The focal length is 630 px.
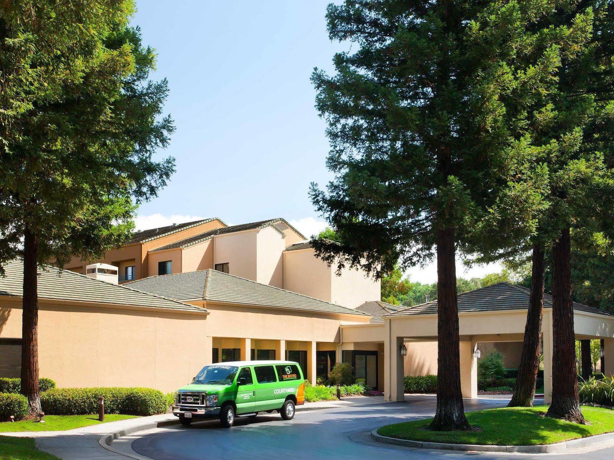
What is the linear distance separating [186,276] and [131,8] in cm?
2375

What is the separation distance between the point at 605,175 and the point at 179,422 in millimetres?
16210

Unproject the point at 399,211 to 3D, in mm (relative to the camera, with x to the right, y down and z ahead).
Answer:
(2655, -521, 18232)

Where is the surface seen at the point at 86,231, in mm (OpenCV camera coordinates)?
(-7173, 38, 20576)

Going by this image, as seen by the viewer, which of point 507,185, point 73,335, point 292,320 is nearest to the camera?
point 507,185

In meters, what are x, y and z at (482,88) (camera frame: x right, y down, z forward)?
(4.28, -3.45, 15.47)

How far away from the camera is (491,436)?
1679 centimetres

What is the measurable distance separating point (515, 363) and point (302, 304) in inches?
1061

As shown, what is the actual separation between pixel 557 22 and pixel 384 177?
27.8ft

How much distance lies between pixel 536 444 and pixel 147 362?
1646cm

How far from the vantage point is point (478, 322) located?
2998cm

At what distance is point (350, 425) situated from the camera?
21.5m

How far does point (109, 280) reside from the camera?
35.4m

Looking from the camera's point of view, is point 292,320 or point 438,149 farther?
point 292,320

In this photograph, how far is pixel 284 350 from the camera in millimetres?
34244

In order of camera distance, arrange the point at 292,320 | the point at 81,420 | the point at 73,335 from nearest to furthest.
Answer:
the point at 81,420 → the point at 73,335 → the point at 292,320

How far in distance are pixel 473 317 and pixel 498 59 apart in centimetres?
1630

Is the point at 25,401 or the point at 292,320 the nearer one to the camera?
the point at 25,401

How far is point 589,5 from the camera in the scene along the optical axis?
66.6ft

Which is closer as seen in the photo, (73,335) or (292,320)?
(73,335)

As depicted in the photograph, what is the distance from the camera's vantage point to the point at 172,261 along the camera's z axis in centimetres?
4595

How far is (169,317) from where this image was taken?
91.9ft

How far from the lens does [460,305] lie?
31208 millimetres
